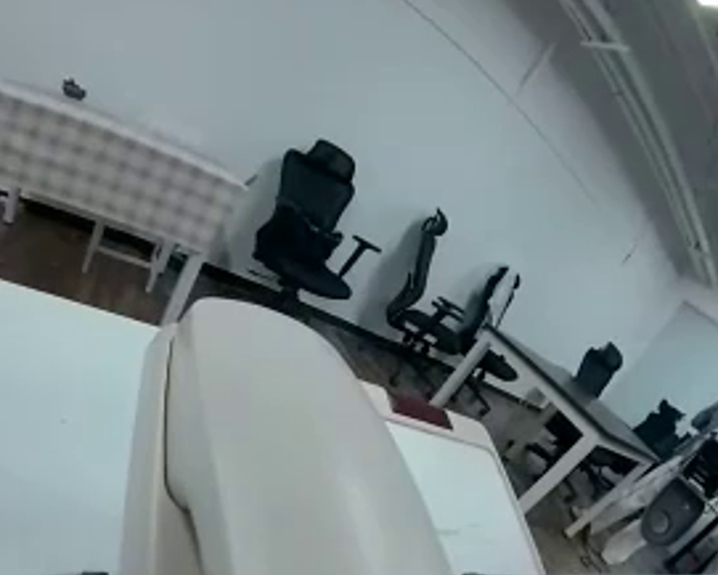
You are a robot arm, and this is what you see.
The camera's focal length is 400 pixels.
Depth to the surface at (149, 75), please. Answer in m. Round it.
1.95 m

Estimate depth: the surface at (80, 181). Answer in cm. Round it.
107 cm

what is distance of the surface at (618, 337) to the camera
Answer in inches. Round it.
182 in

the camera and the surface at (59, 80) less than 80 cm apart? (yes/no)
no

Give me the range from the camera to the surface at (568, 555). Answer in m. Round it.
1.93 m

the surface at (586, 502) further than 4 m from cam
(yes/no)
no

